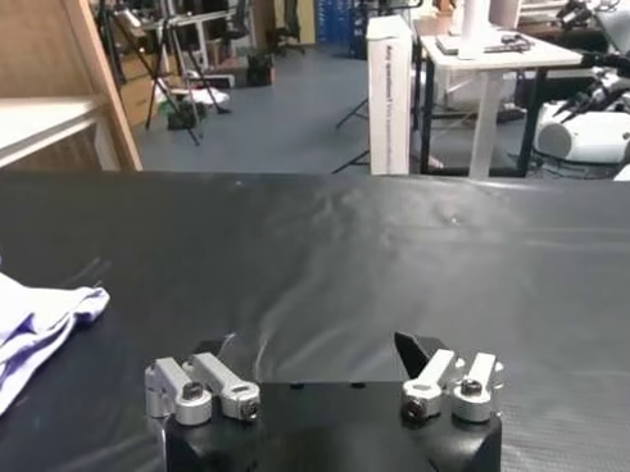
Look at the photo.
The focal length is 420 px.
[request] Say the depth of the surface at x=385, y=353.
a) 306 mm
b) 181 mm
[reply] a)
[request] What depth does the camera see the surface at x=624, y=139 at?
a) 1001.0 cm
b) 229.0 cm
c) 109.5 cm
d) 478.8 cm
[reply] b)
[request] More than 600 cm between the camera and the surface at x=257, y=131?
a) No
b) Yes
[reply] a)
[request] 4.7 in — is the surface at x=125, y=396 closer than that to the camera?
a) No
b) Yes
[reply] a)
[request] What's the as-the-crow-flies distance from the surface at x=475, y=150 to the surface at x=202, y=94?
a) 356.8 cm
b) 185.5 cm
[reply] a)
